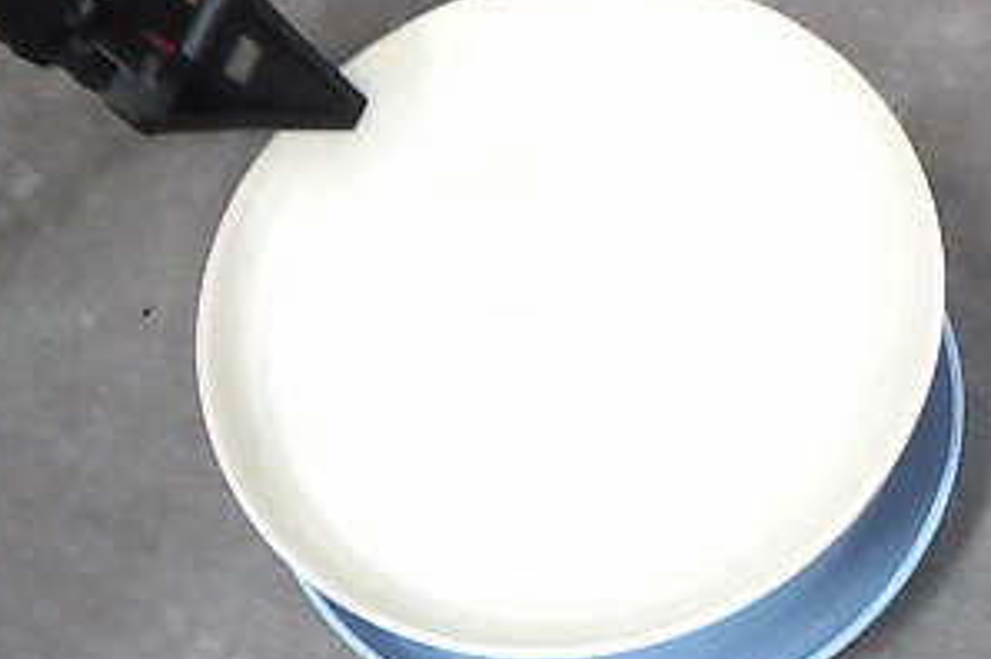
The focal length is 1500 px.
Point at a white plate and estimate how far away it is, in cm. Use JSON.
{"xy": [573, 301], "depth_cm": 42.2}
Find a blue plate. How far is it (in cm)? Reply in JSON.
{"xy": [833, 580], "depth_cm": 39.4}
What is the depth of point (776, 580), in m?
0.36
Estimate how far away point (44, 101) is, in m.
0.55
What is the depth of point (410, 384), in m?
0.42
